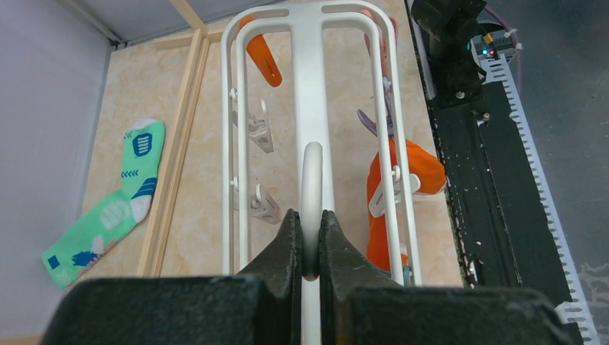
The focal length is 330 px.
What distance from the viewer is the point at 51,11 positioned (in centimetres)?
73.9

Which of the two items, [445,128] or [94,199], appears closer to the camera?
[445,128]

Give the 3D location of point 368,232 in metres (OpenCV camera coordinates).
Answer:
(0.099, 0.093, 0.505)

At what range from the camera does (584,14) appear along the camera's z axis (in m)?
0.510

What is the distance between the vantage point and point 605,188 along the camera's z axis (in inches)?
16.69

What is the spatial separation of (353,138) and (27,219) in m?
0.624

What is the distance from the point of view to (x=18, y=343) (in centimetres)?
36.6

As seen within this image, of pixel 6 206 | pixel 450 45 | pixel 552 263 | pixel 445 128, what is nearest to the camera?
pixel 552 263

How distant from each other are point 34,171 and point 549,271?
0.885m

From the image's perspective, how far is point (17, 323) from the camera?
23.10 inches

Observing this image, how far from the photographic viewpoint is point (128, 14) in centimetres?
82.4

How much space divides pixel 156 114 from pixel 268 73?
497mm

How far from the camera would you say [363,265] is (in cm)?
8.6

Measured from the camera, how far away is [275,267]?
84 mm

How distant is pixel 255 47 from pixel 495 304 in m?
0.283

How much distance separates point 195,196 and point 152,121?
0.661 feet

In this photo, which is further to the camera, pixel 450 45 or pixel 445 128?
pixel 445 128

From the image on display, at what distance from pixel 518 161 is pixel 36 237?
849 mm

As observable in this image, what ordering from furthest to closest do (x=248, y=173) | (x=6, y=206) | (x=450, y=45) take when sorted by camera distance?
1. (x=6, y=206)
2. (x=450, y=45)
3. (x=248, y=173)

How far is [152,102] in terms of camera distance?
29.02 inches

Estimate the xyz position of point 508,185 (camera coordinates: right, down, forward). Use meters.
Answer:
(0.292, 0.019, 0.461)

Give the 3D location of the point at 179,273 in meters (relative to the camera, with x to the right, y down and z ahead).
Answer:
(-0.217, 0.176, 0.577)

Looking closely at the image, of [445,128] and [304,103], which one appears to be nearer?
[304,103]
